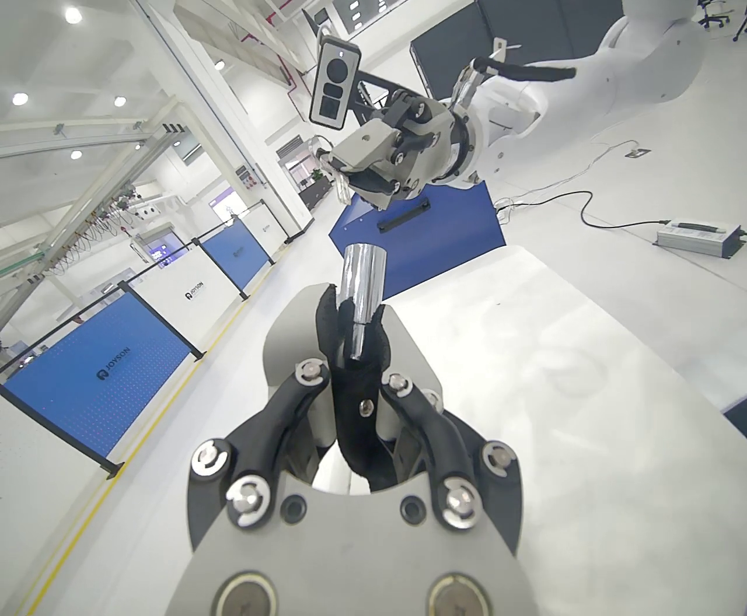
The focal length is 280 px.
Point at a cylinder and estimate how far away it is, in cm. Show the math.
Pixel: (364, 268)
Opposite edges: (350, 357), (368, 244)
Apparent size = sqrt((368 - 350)^2 + (357 - 244)^2) = 114 px
True size ≈ 5.4 cm
Depth = focal length * true size / apparent size = 280 * 5.4 / 114 = 13.3 cm
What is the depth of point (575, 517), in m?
0.23
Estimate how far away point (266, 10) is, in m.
5.39
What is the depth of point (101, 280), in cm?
495.7
